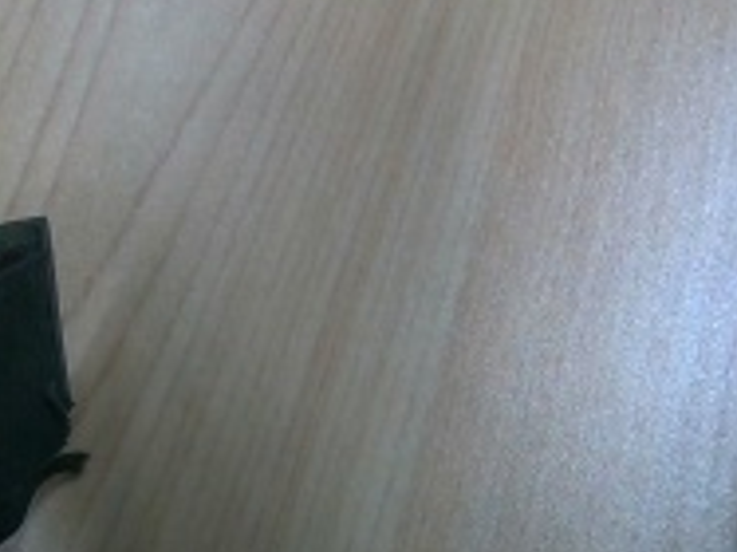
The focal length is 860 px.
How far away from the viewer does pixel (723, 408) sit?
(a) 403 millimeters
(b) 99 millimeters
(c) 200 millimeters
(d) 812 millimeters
(b)
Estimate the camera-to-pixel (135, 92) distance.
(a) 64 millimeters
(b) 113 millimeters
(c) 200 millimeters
(b)
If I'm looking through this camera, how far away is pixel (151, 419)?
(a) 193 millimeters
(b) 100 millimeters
(b)
